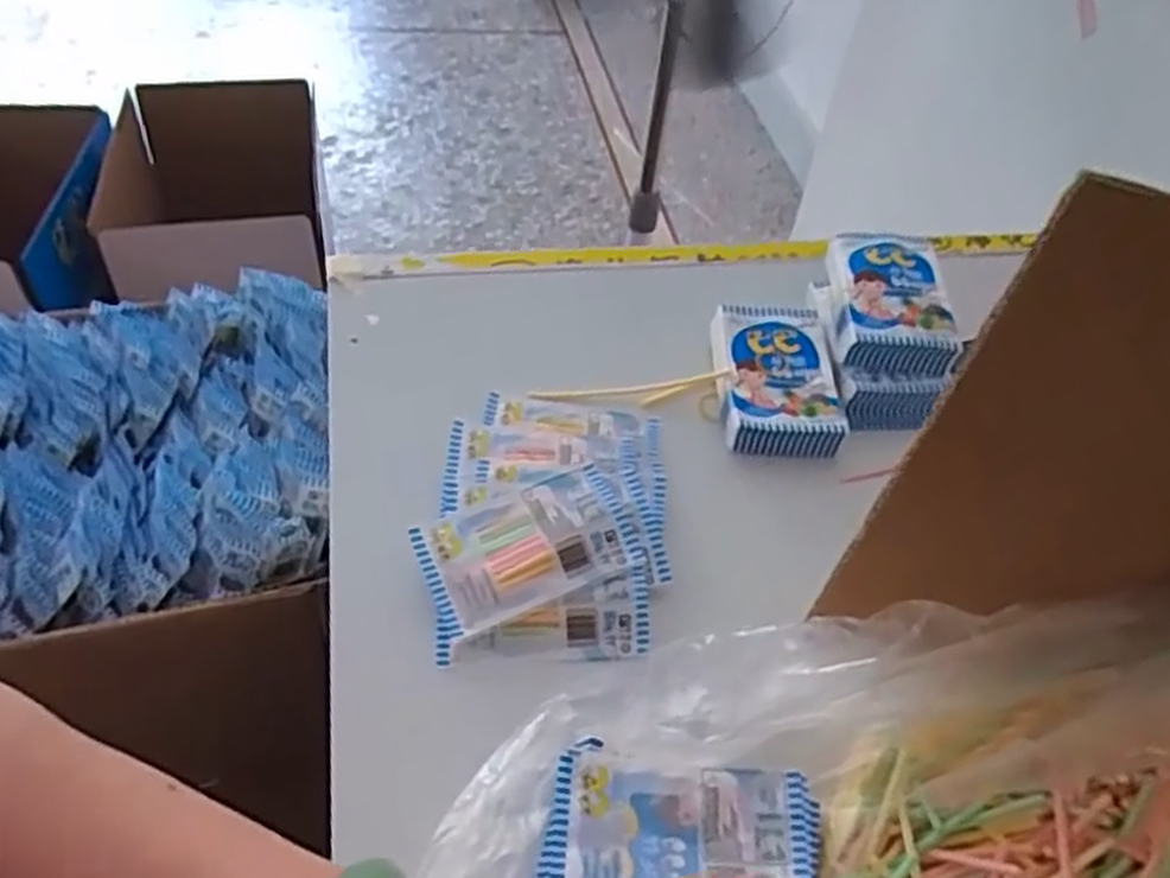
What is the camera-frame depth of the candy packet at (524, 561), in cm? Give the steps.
Opposite edges: (426, 584), (621, 508)
Physical size parallel to the image plane: about 10.5 cm
Size in pixels = sqrt((621 - 426)^2 + (584 - 508)^2) = 209 px
Focal length: about 950 px
Distance = focal length * physical size / size in pixels = 950 * 10.5 / 209 = 47.7 cm
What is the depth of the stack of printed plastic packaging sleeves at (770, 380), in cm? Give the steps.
Opposite edges: (777, 306), (777, 457)
Physical size parallel to the image plane: about 9.5 cm
Size in pixels = 457 - 306 = 151 px
Distance = focal length * physical size / size in pixels = 950 * 9.5 / 151 = 59.8 cm
